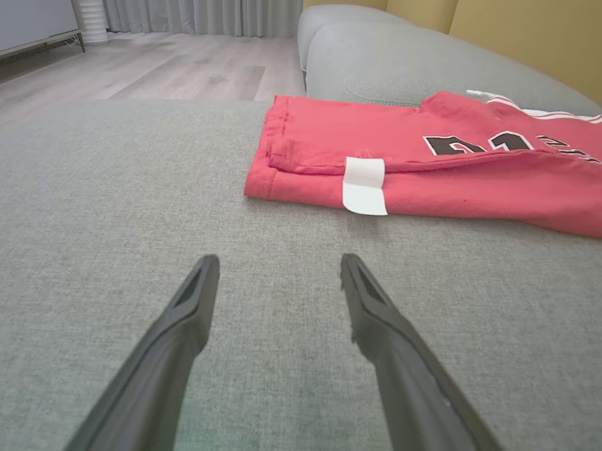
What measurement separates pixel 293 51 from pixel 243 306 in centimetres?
288.9

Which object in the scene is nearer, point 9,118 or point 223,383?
point 223,383

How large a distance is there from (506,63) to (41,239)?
977 mm

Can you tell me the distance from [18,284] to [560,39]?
1.163 metres

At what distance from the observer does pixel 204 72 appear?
76.74 inches

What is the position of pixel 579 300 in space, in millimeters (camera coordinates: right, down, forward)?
(142, 39, 159)

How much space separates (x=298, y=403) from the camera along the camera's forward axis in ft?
0.383

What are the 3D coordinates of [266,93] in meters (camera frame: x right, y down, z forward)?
(-0.188, -0.709, 1.662)

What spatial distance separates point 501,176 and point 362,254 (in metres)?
0.133

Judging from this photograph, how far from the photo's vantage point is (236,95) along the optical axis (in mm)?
1603

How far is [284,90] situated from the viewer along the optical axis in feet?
5.640

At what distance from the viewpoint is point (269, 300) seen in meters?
0.148

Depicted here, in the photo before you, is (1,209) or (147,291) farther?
(1,209)

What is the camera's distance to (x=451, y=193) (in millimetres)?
202

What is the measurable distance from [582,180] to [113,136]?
1.267ft

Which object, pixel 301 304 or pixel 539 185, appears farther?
pixel 539 185

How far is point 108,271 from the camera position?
153mm

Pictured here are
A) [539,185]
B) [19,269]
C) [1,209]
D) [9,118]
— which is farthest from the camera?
[9,118]

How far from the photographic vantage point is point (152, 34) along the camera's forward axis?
303.9 centimetres

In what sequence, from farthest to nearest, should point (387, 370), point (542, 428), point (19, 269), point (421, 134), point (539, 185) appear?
point (421, 134)
point (539, 185)
point (19, 269)
point (542, 428)
point (387, 370)

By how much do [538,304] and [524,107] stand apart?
0.577 meters

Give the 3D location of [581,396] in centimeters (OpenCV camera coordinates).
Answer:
(11.7, 7.1, 12.7)

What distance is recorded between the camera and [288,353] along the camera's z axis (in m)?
0.130
